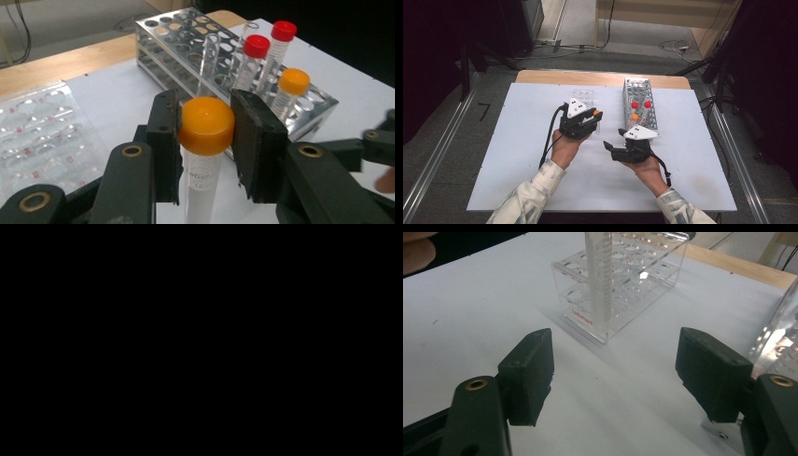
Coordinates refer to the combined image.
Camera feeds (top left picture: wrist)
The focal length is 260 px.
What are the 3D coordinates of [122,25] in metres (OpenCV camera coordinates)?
(-0.558, -0.642, 1.870)

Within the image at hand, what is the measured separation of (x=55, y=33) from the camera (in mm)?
1670

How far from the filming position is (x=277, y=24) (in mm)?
243

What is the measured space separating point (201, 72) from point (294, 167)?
22.2cm

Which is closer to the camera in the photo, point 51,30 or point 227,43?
point 227,43

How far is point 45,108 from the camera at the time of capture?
214 millimetres

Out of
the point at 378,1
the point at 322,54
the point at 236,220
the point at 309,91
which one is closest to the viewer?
the point at 236,220

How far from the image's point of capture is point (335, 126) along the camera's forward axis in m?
0.360

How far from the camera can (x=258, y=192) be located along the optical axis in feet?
0.273

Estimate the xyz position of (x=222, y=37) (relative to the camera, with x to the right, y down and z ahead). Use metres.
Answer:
(0.032, -0.098, 0.341)

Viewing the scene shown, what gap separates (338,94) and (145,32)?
0.305 meters

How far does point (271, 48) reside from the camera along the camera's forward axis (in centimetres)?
25.5

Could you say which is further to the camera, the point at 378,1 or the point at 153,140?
the point at 378,1

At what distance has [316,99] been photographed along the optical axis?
10.73 inches

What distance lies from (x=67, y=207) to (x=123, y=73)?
1.090 ft

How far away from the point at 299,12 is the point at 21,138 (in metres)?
1.205

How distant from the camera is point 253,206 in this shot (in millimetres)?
258

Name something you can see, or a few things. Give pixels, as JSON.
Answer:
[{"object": "clear plastic centrifuge tube", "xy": [200, 170]}]
